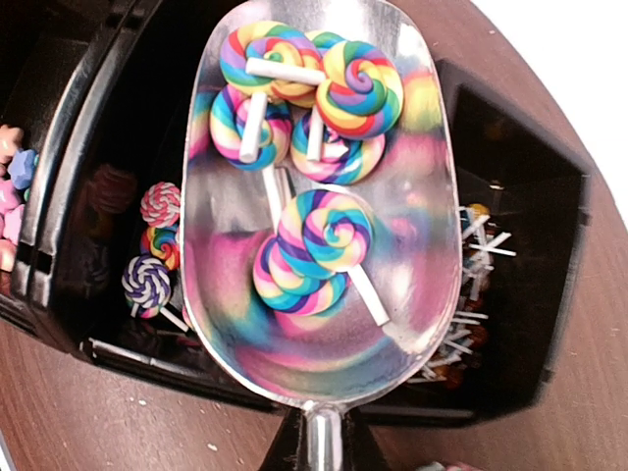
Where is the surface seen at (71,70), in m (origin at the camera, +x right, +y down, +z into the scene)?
(-0.162, -0.107, 0.157)

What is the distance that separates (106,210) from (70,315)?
4.7 cm

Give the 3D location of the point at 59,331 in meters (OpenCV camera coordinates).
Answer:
(-0.100, 0.038, 0.097)

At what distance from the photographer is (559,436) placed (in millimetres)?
212

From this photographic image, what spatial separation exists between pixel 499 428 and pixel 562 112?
43.2 cm

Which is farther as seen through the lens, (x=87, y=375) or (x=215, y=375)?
(x=87, y=375)

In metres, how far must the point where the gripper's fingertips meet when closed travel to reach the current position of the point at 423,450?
0.15

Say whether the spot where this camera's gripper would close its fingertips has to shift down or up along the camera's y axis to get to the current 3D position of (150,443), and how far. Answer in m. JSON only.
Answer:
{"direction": "down", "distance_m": 0.074}

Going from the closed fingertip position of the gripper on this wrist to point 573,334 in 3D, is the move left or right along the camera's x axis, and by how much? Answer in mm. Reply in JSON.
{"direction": "right", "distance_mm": 248}

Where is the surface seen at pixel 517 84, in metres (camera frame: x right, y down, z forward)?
(0.268, -0.200, 0.363)

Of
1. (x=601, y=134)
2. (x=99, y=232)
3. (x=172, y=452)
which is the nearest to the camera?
(x=99, y=232)

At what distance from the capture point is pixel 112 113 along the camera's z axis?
100 mm

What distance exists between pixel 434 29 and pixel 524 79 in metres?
0.15

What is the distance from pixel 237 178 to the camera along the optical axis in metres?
0.12

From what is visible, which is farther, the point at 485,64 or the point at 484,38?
the point at 484,38

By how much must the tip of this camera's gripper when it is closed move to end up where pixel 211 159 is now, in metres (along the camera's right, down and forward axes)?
(-0.040, -0.081, 0.021)

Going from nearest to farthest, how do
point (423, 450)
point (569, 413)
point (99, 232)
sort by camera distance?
point (99, 232)
point (423, 450)
point (569, 413)

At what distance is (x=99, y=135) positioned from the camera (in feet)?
0.32

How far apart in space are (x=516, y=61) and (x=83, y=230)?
54.3cm

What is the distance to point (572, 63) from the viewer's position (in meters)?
0.34

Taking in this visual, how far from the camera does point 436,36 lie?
0.35 metres

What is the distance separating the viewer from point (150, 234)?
156mm

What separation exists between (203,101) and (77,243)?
7.0 cm

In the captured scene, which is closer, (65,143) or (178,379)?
(65,143)

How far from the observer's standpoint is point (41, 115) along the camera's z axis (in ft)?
0.50

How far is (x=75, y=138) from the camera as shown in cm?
8.8
